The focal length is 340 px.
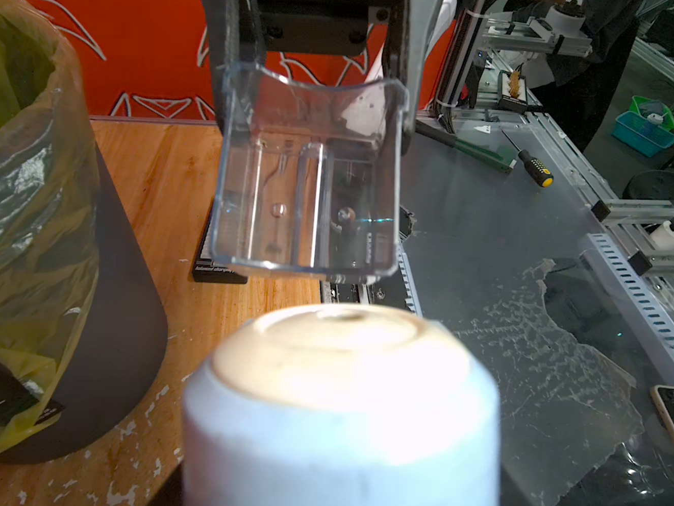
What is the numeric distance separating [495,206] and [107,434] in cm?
60.8

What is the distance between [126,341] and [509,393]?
403 mm

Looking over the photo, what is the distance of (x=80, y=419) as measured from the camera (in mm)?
292

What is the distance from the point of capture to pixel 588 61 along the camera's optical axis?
1.229 metres

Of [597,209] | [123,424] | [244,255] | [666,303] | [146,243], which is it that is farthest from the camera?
[597,209]

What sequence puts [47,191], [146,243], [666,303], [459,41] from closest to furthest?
[47,191] < [146,243] < [666,303] < [459,41]

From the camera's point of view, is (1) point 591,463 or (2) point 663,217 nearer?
(1) point 591,463

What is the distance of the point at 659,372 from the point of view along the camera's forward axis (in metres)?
0.443

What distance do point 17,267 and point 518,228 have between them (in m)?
0.610

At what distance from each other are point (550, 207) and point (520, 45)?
26.99 inches

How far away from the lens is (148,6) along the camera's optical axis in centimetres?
56.0

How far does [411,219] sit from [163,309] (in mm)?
372

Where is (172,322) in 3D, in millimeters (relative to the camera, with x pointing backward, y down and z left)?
(-409, 75, 193)

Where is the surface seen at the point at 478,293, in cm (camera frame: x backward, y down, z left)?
(-48.3, 5.1, -20.0)

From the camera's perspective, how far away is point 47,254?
17.4cm

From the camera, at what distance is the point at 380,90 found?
0.356 ft

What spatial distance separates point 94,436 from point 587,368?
1.798 feet

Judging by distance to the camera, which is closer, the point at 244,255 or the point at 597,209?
the point at 244,255

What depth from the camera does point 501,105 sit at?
2.643 ft

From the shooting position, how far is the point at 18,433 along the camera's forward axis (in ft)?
0.640

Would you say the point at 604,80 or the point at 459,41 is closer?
the point at 459,41

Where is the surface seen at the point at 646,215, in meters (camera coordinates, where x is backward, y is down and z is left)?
(-0.611, -0.065, -0.559)

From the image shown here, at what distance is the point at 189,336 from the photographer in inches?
15.78
